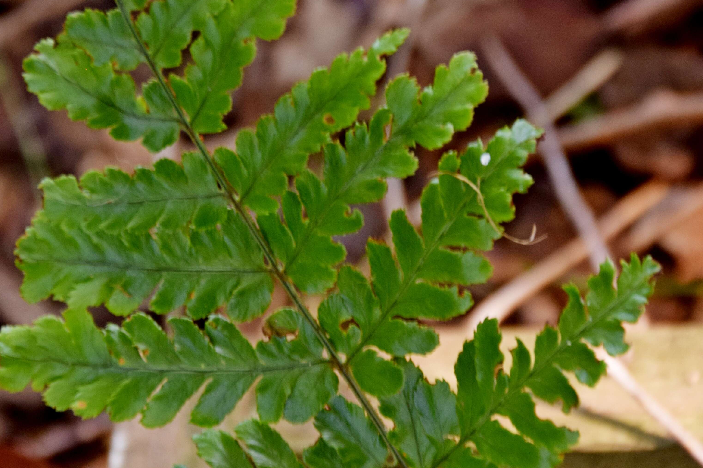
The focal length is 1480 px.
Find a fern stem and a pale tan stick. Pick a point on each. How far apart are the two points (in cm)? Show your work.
Fern stem: at (257, 233), depth ≈ 25.7 cm
Pale tan stick: at (550, 150), depth ≈ 39.2 cm
Difference across the image ≈ 7.7 cm
Depth difference = 39.2 - 25.7 = 13.5 cm
Total distance = sqrt(difference across the image^2 + depth difference^2) = sqrt(7.7^2 + 13.5^2) = 15.5 cm
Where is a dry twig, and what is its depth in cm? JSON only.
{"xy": [567, 255], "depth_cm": 36.9}
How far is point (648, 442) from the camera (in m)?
0.296
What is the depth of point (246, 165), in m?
0.254
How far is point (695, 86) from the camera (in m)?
0.396
